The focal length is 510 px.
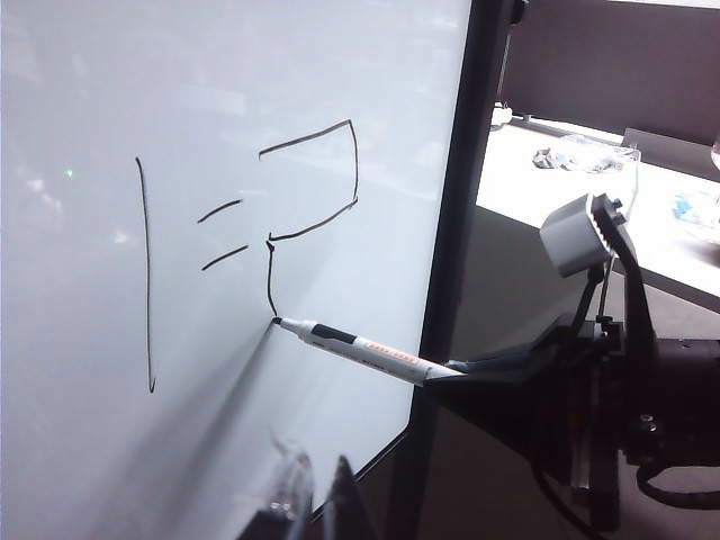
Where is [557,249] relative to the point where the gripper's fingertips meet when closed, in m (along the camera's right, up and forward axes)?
(0.094, 0.048, 0.137)

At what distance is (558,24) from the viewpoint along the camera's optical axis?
133.4cm

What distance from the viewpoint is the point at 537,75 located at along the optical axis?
55.68 inches

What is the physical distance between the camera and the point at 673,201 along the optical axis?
1.031 meters

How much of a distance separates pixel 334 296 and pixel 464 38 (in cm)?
21.6

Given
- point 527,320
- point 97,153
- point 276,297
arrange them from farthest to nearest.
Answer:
point 527,320 > point 276,297 > point 97,153

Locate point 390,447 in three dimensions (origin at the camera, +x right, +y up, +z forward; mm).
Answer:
(23, -193, 562)

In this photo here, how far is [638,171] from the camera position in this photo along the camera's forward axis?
1166mm

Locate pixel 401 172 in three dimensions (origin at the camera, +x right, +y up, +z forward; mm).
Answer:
(24, 74, 384)

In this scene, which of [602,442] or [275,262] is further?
[275,262]

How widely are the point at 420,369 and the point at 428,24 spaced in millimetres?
229

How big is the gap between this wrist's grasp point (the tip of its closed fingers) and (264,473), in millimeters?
322

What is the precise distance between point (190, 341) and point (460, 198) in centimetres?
26.4

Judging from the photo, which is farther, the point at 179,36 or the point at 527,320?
the point at 527,320

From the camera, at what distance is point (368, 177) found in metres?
0.355

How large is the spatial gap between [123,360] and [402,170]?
22.9cm

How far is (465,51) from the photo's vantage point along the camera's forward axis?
1.286ft

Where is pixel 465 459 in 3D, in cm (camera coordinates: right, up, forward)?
(25.9, -51.0, 138.7)

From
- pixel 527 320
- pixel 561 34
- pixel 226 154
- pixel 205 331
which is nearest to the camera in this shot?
pixel 226 154

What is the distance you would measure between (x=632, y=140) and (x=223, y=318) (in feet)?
4.158

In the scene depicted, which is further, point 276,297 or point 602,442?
point 276,297

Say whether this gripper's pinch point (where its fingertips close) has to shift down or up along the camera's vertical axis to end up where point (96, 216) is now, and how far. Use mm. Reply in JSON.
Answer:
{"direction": "up", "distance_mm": 61}

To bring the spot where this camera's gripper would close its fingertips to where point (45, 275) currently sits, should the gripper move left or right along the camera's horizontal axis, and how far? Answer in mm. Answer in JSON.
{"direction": "left", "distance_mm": 124}

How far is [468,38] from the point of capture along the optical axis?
0.388 m

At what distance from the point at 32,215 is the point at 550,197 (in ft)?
3.153

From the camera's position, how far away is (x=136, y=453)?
0.283m

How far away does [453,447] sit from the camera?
1.421 m
